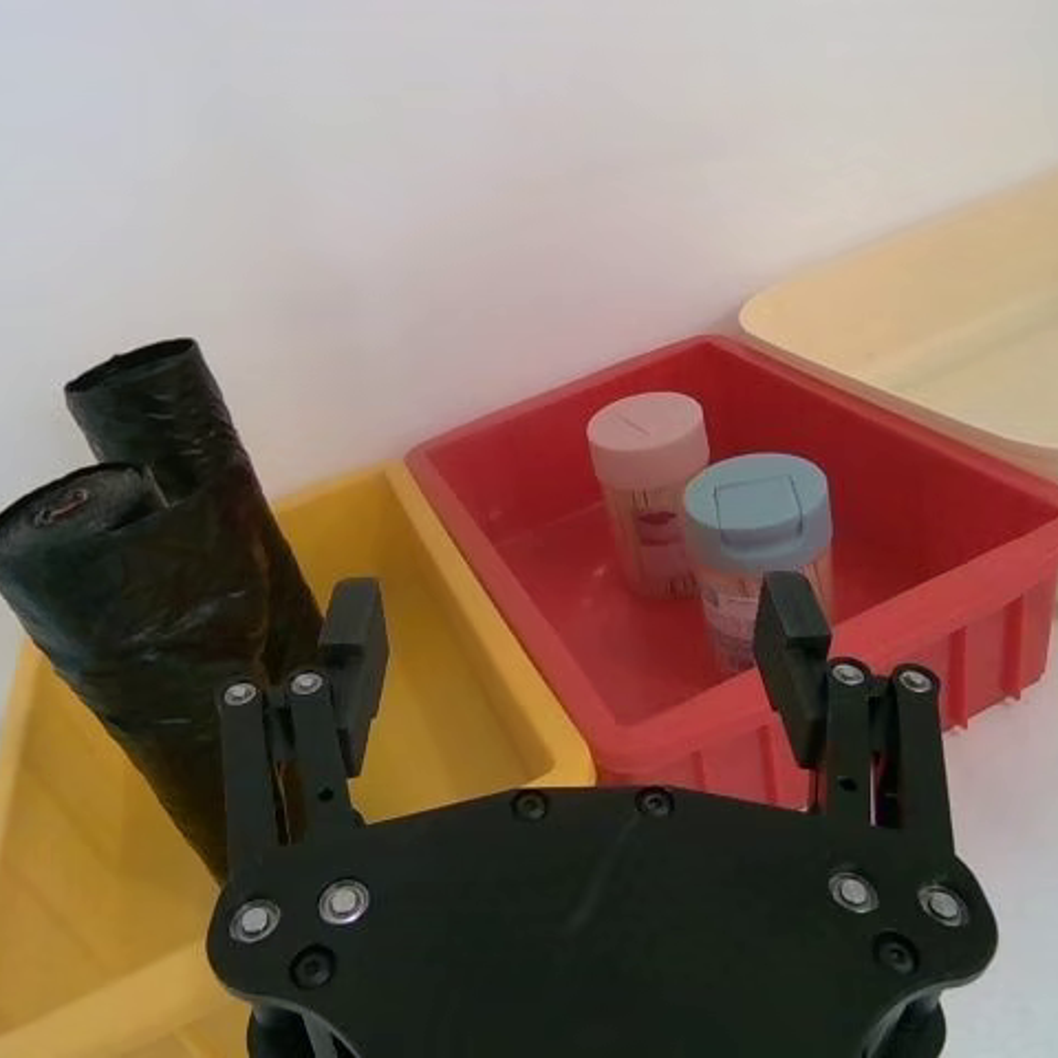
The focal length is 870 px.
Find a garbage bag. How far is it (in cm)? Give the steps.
Position in the image: (122, 640)
Edge pixels: (93, 709), (269, 577)
Apparent size = √((269 − 93)² + (709 − 577)²) = 220 px
Actual size ≈ 5.9 cm
Depth = focal length × actual size ÷ apparent size = 870 × 5.9 ÷ 220 = 23.3 cm
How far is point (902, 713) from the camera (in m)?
0.144
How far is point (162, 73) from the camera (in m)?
0.337
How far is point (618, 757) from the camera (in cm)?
24.4
